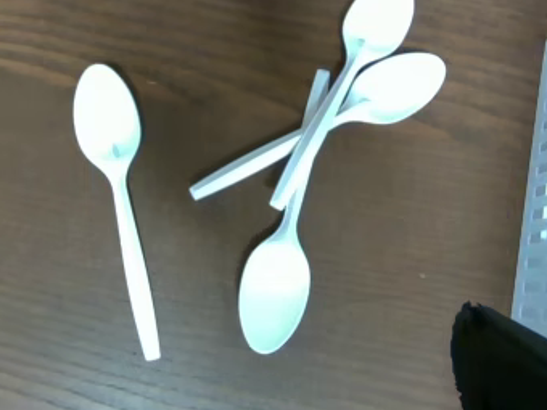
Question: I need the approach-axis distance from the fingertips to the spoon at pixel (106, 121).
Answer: 8.2 in ahead.

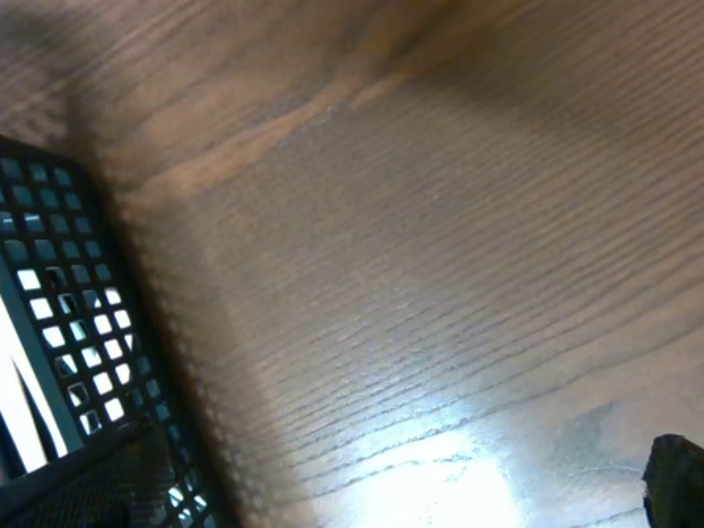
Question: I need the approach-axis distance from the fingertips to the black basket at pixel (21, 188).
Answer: 5.5 in ahead.

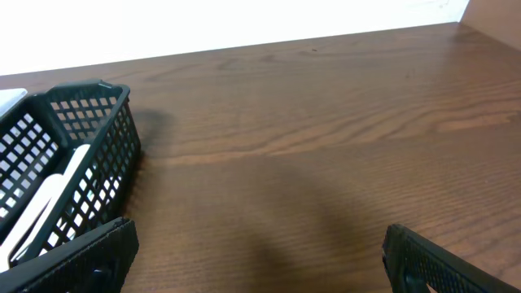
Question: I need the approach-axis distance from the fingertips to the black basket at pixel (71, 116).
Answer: 9.7 in ahead.

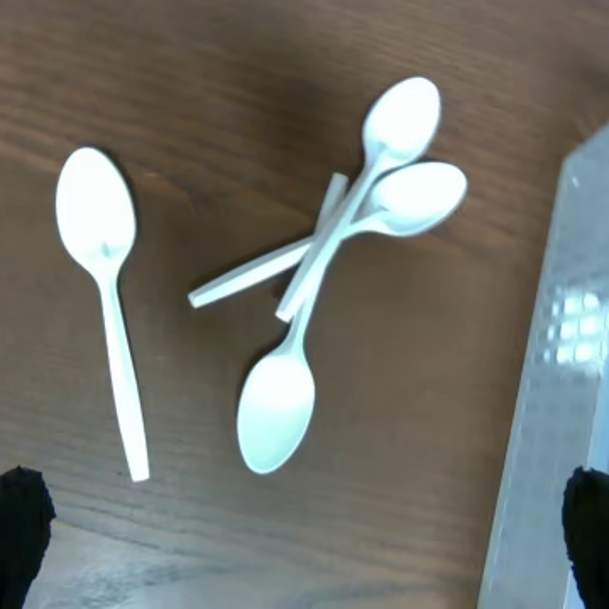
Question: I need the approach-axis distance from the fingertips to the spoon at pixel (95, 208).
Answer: 7.9 in ahead.

